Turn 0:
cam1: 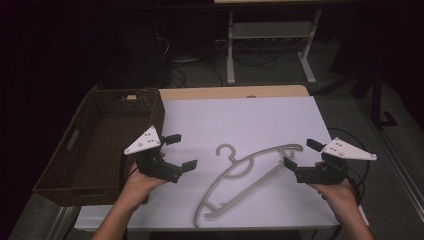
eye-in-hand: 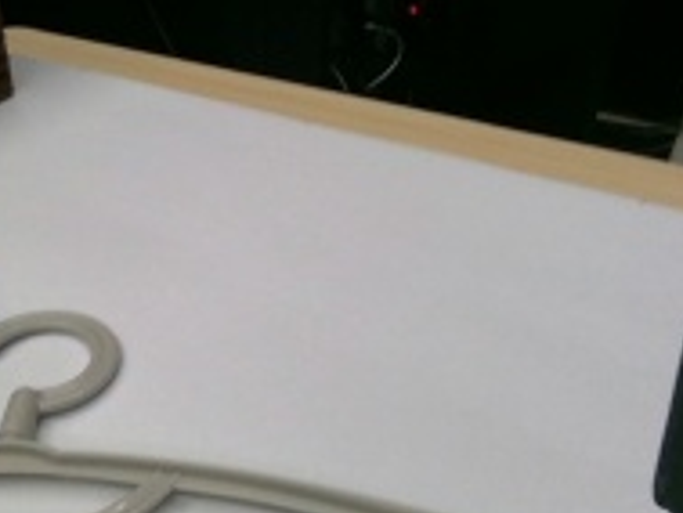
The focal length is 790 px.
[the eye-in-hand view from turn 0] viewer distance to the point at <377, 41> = 185.7 centimetres.
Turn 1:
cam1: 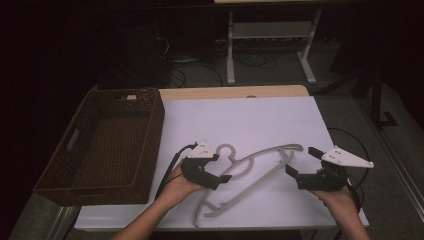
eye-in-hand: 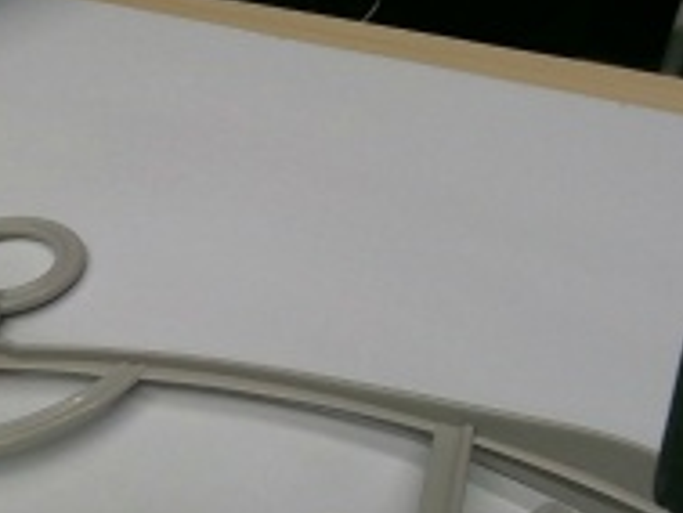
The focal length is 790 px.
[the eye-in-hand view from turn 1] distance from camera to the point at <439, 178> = 36.7 centimetres.
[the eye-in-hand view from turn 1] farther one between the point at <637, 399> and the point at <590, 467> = The point at <637, 399>.
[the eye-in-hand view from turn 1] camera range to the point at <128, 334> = 27.5 centimetres.
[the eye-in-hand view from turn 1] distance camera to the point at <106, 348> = 25.7 centimetres.
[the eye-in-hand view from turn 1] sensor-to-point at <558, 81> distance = 49.4 centimetres.
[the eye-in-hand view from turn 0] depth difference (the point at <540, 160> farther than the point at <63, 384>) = 21.9 centimetres.
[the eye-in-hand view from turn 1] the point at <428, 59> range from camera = 51.5 centimetres.
